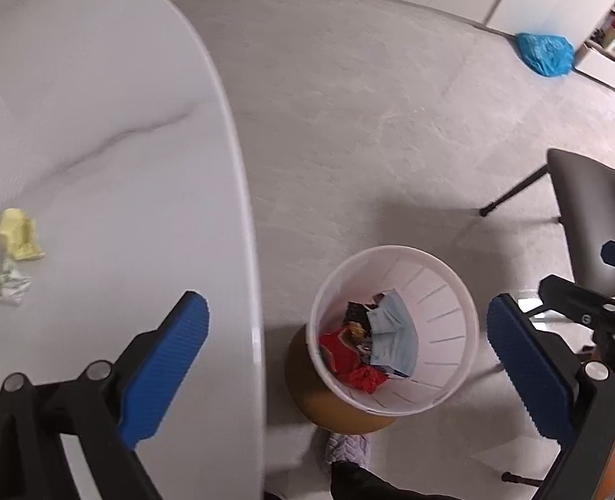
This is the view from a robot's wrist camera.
What distance separates pixel column 283, row 243 from the camera? -> 40.5 in
From the camera, how far is pixel column 140, row 38? -> 11.9 in
Let me know the depth of pixel column 520, row 208. -> 46.6 in
Please tell me the depth of pixel column 295, row 260 as seen from the camera. -> 40.0 in
What is the depth value of pixel column 308, row 99? -> 48.2 in
Please verify whether the lens is less than 100 in from pixel column 507, row 196. -> yes
Work out how far pixel column 514, row 440 is from the camera's viewpoint. -> 34.8 in
